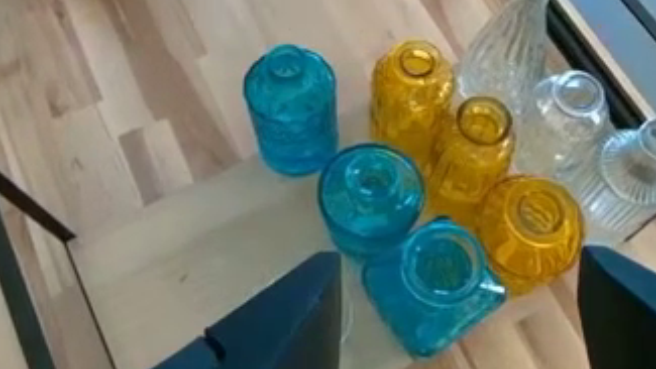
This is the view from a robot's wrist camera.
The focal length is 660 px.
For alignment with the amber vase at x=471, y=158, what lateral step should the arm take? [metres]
Lining my fingers up with the amber vase at x=471, y=158 takes a sideways move of 0.035 metres right.
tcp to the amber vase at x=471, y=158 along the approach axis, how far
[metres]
Counting only the direction the gripper points, the amber vase at x=471, y=158 is ahead of the jaw tips by 0.303 metres.
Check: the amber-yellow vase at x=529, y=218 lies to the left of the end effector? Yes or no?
no
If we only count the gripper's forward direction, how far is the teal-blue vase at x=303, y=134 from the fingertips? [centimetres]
Counting only the direction the gripper points, the teal-blue vase at x=303, y=134 is ahead of the jaw tips by 31.3 centimetres.
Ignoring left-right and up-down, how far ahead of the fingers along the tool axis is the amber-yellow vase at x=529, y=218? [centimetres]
Counting only the direction the gripper points, the amber-yellow vase at x=529, y=218 is ahead of the jaw tips by 27.4 centimetres.
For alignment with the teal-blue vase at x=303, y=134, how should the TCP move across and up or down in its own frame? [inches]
To line the gripper up with the teal-blue vase at x=303, y=134 in its own frame, it should move 2.9 inches left and 3.0 inches down.
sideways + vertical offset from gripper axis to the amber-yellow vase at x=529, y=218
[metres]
Aligning the claw with the amber-yellow vase at x=529, y=218 in gripper coordinates takes 0.069 metres right and 0.118 metres down.
